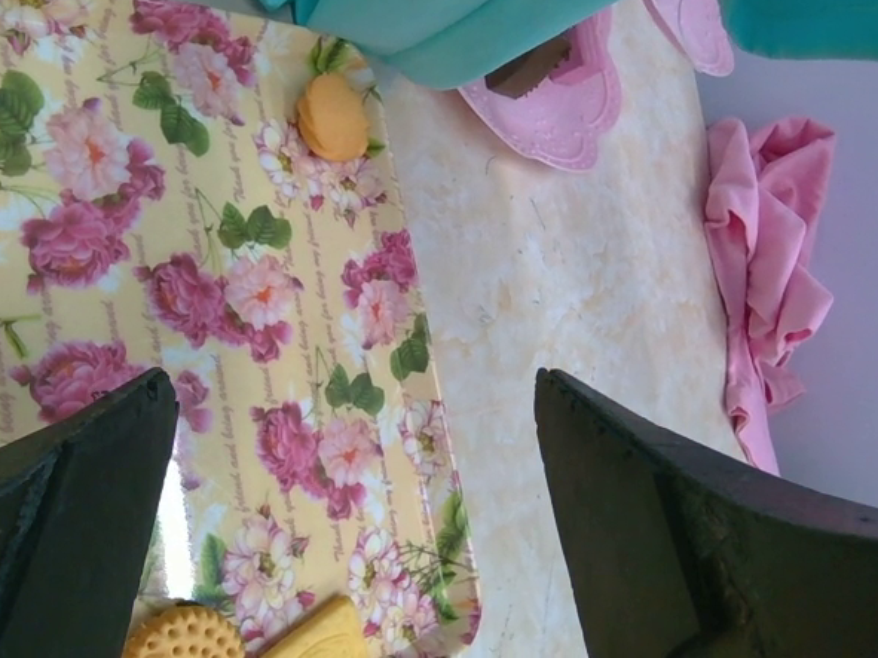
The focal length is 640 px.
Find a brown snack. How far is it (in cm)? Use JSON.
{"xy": [332, 119], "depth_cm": 28.8}
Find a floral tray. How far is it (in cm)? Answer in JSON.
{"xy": [118, 227], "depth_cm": 23.0}
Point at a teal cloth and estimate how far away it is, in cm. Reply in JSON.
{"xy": [446, 8], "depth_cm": 23.1}
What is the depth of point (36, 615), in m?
0.085
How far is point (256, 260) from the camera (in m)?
0.266
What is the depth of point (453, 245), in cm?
36.5
